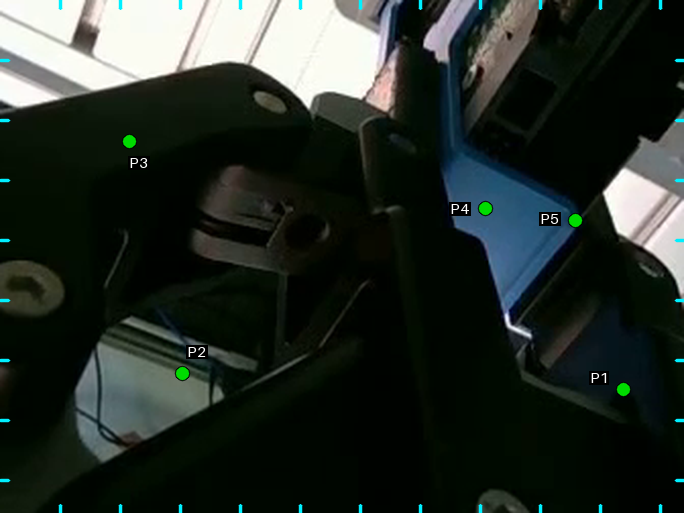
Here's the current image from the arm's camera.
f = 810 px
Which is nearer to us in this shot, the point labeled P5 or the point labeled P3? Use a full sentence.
Comparing the point labeled P5 and the point labeled P3, the smaller distance from the camera belongs to the point labeled P3.
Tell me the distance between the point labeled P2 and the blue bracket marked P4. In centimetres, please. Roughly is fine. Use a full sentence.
The vector from the point labeled P2 to the blue bracket marked P4 has a length of 128 centimetres.
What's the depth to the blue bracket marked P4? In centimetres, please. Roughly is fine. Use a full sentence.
The estimated depth of the blue bracket marked P4 from the camera is 12 centimetres.
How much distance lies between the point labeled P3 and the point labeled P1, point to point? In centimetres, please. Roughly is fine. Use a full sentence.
The 3D distance between the point labeled P3 and the point labeled P1 comes to 7 centimetres.
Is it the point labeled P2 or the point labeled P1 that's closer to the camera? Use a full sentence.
Of the point labeled P2 and the point labeled P1, the one in front from the camera's view is the point labeled P1.
